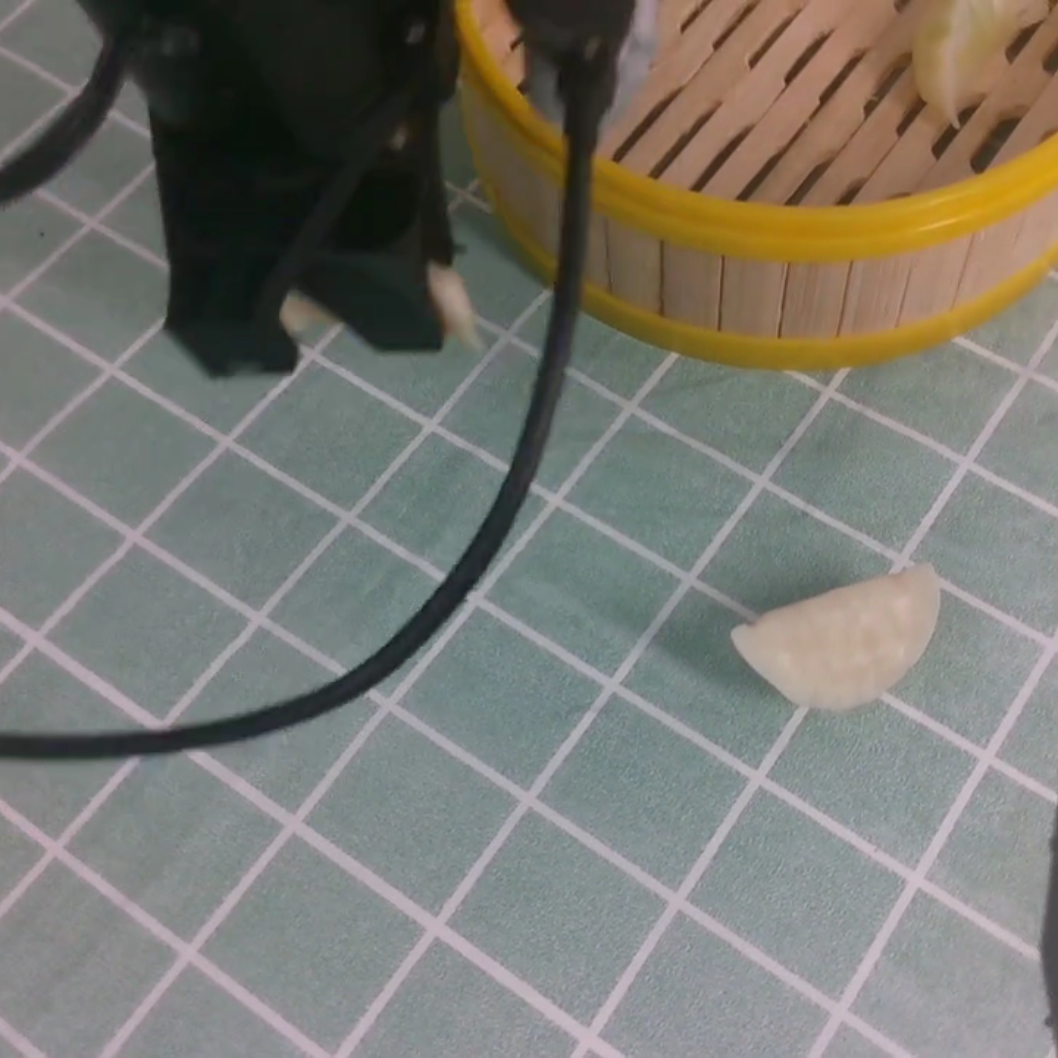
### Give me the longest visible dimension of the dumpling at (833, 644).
52 mm

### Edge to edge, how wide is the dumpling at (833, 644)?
31 mm

